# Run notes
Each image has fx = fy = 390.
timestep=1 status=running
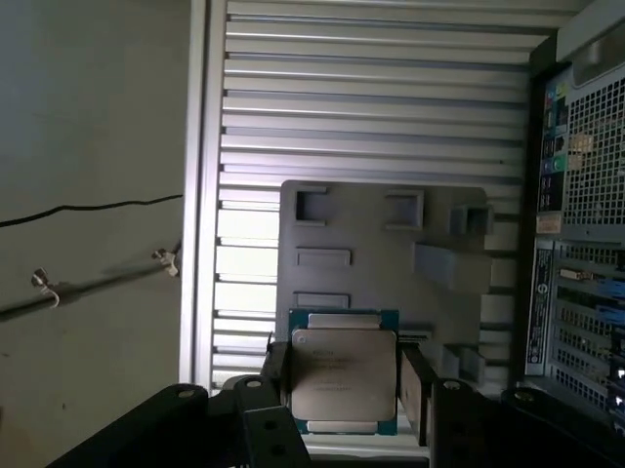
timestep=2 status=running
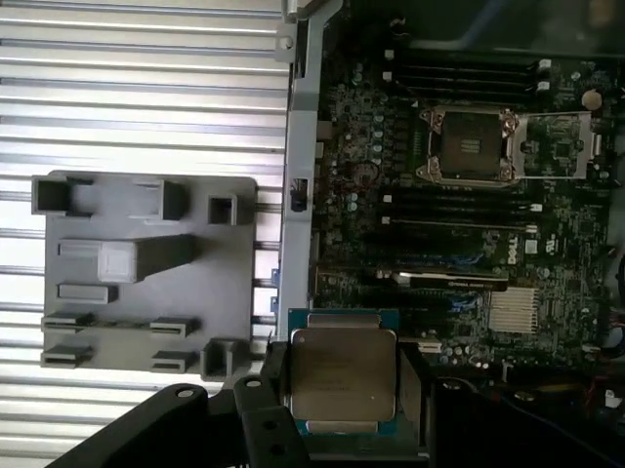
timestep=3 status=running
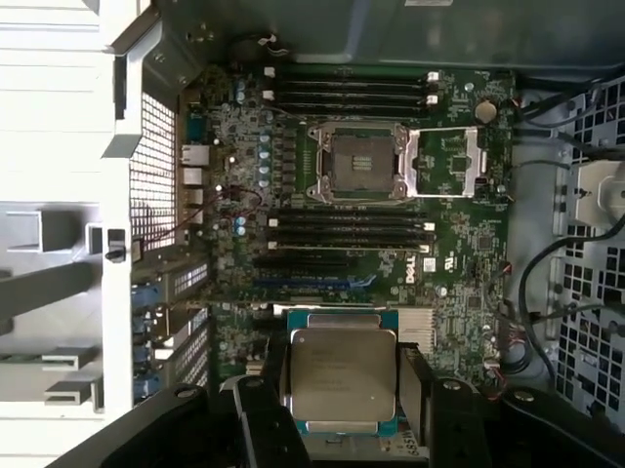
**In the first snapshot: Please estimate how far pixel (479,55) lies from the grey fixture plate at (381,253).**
23.4 centimetres

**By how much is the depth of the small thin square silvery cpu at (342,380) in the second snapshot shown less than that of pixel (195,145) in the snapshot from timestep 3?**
17.4 centimetres

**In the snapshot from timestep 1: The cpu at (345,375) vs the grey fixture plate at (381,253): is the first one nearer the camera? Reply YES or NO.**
YES

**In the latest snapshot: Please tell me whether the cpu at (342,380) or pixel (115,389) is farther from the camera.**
Pixel (115,389)

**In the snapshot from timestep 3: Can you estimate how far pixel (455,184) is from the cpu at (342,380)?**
26.7 centimetres

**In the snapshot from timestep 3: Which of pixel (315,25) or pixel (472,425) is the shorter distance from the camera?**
Pixel (472,425)

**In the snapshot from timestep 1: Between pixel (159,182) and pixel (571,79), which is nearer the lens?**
Pixel (571,79)

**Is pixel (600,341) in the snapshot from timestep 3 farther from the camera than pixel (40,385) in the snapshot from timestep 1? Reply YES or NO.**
NO

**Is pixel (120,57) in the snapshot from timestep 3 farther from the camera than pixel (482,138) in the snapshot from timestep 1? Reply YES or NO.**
NO

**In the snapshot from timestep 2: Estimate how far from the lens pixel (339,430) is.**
15.7 centimetres

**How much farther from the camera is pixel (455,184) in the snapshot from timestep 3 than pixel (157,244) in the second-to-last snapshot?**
5.9 centimetres

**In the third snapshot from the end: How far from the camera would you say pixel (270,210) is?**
41.5 centimetres

